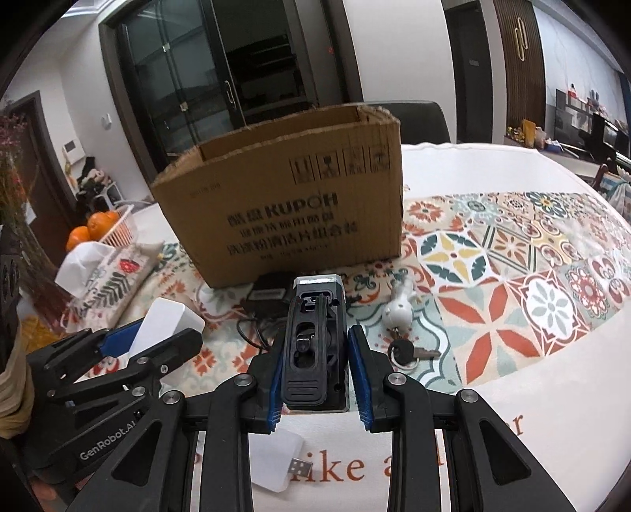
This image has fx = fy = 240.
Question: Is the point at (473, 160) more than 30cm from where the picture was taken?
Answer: yes

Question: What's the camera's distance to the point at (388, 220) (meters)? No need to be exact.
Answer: 0.22m or so.

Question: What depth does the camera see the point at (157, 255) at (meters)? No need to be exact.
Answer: Around 0.35m.

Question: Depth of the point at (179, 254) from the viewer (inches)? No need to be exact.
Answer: Its depth is about 15in.

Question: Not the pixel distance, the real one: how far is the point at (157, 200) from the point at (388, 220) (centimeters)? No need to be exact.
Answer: I get 22cm.

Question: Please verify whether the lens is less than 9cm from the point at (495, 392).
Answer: no

